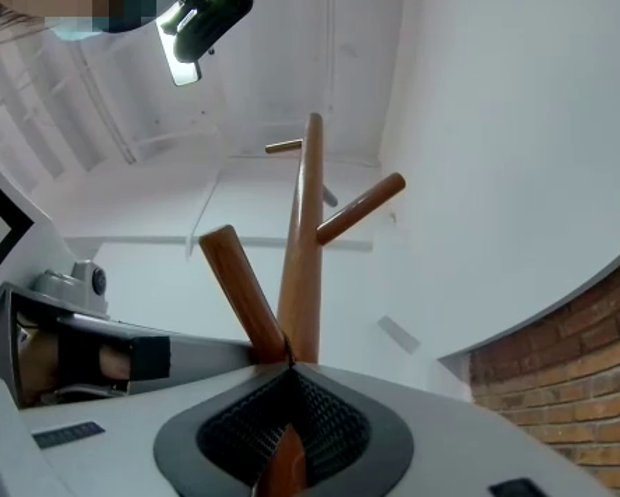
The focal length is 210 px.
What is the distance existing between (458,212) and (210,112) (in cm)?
218.7

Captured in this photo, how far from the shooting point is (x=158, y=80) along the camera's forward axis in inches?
56.09

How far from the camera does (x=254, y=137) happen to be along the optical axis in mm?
1902

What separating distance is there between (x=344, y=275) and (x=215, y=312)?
72.3cm

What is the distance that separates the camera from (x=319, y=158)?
24.7cm

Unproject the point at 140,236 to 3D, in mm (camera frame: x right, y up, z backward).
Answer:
(-1296, 100, -1350)

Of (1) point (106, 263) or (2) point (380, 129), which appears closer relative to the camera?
(1) point (106, 263)

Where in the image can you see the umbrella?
(277, 493)

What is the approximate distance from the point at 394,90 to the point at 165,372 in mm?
1906

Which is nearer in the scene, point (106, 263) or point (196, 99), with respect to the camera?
point (106, 263)

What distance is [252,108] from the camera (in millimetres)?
1684

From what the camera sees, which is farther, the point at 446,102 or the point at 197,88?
the point at 197,88

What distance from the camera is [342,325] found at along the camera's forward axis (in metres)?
0.971

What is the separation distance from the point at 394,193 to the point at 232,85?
6.765 ft

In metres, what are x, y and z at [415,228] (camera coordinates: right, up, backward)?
(0.575, 0.112, -1.094)

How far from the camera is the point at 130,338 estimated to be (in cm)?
6.2

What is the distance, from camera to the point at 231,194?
5.193 feet

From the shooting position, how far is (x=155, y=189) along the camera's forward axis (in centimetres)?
169.3
